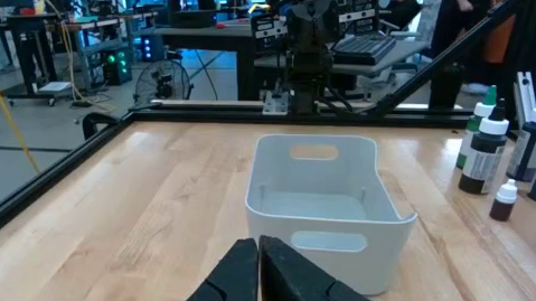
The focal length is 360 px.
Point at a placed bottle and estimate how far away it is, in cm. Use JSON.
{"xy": [488, 139], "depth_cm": 44.0}
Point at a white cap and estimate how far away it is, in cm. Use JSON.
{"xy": [507, 190], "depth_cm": 40.6}
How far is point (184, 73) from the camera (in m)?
3.297
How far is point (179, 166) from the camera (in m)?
0.578
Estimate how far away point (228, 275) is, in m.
0.078
